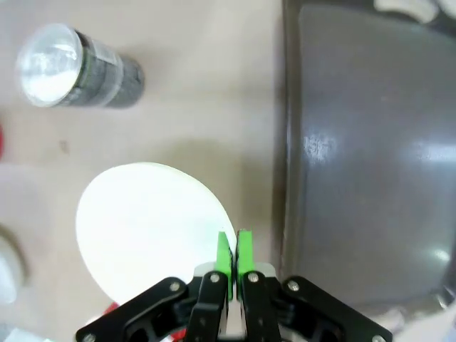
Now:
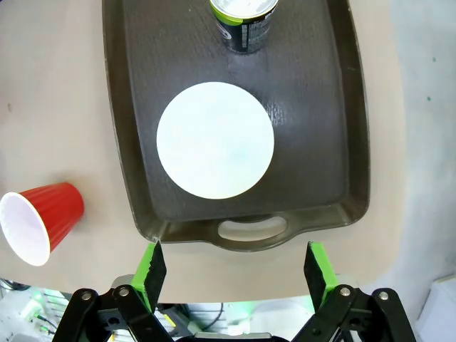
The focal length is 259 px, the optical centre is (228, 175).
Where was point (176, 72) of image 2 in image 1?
[359, 172]
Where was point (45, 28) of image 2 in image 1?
[151, 40]
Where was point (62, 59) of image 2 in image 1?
[184, 103]
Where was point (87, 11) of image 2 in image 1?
[237, 42]
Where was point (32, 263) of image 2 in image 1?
out of view
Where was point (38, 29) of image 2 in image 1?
[135, 38]
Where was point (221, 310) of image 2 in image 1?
out of view
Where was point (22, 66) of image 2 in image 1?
hidden
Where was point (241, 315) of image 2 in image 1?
out of view
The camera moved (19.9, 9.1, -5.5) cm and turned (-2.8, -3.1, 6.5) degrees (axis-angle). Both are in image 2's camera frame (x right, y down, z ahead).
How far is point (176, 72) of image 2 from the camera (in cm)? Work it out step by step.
Same point in image 1: (359, 172)
Lens distortion: too large to triangulate
Depth: about 28.0 cm
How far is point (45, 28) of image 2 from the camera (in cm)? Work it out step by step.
Same point in image 1: (151, 40)
Lens distortion: too large to triangulate
Depth: about 27.5 cm
